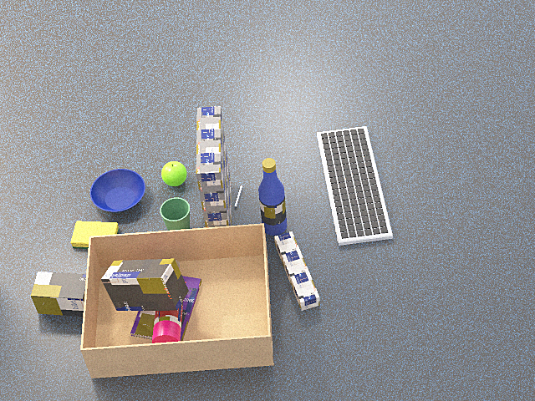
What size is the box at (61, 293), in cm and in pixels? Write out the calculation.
Physical span: about 12.0 cm
Endpoints: (32, 292), (84, 295)
Span in the image = sqrt((84 - 32)^2 + (295 - 292)^2) = 52 px
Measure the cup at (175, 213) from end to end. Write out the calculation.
Physical span: about 6.9 cm
Endpoints: (160, 213), (189, 213)
Span in the image = 189 - 160 = 29 px
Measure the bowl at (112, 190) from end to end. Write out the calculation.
Physical span: about 13.2 cm
Endpoints: (90, 190), (144, 190)
Span in the image = 144 - 90 = 54 px
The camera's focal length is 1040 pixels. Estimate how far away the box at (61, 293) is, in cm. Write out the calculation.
Distance from the camera = focal length * physical span / span in the image = 1040 * 12.0 / 52 = 240.0 cm
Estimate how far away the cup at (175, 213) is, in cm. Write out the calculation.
Distance from the camera = focal length * physical span / span in the image = 1040 * 6.9 / 29 = 247.4 cm
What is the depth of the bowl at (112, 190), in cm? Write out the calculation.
Distance from the camera = focal length * physical span / span in the image = 1040 * 13.2 / 54 = 254.2 cm
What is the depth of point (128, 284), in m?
2.249
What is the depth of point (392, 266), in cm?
241.5
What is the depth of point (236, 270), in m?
2.431
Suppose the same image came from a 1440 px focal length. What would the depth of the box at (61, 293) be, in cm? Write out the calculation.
Distance from the camera = focal length * physical span / span in the image = 1440 * 12.0 / 52 = 332.3 cm
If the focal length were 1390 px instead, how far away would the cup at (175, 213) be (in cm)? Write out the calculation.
Distance from the camera = focal length * physical span / span in the image = 1390 * 6.9 / 29 = 330.7 cm
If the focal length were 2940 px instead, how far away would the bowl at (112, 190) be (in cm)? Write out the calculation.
Distance from the camera = focal length * physical span / span in the image = 2940 * 13.2 / 54 = 718.7 cm
